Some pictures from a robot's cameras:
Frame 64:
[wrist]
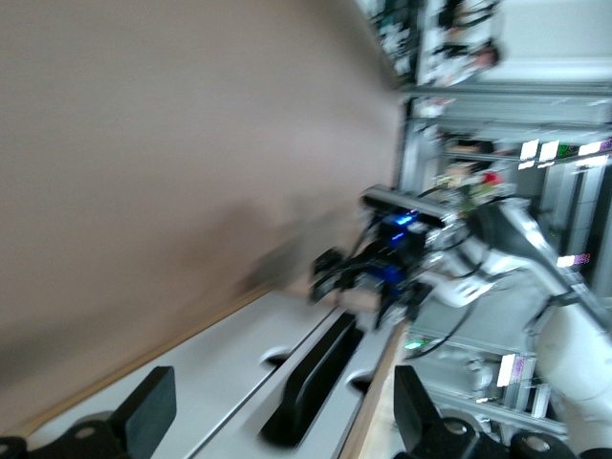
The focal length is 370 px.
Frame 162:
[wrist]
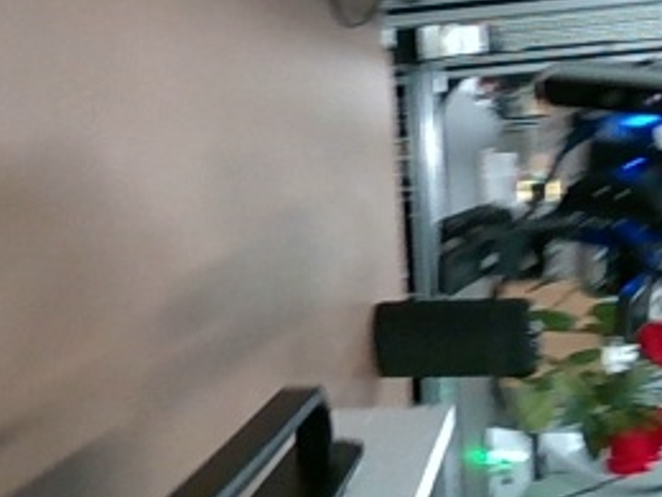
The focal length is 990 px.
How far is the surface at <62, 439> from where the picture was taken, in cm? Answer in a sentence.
I'd say 48.7 cm.
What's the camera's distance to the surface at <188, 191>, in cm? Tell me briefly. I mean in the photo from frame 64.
36.7 cm or so.
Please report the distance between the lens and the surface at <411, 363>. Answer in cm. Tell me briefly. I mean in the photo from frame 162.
About 126.4 cm from the camera.
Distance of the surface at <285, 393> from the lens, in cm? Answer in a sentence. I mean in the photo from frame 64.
It's about 26.9 cm away.
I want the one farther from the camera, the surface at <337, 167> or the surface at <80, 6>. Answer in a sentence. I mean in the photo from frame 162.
It would be the surface at <337, 167>.
